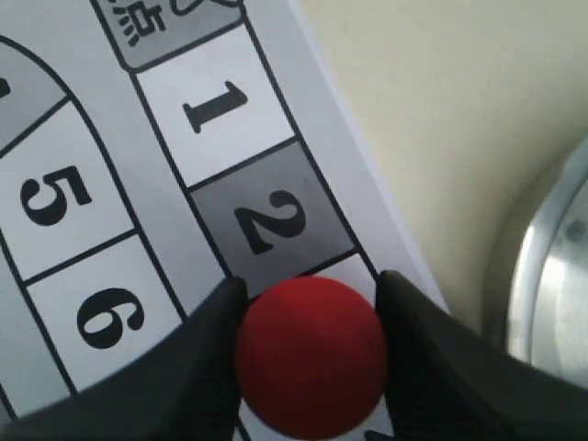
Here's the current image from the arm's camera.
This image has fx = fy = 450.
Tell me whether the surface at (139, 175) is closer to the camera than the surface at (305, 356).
No
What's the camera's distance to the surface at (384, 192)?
Approximately 16.4 centimetres
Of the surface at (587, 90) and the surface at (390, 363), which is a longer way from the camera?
The surface at (587, 90)
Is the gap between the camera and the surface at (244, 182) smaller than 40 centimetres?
Yes
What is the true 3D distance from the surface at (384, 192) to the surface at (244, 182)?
Approximately 5.1 centimetres
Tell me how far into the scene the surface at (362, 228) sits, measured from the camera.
Approximately 16.3 centimetres
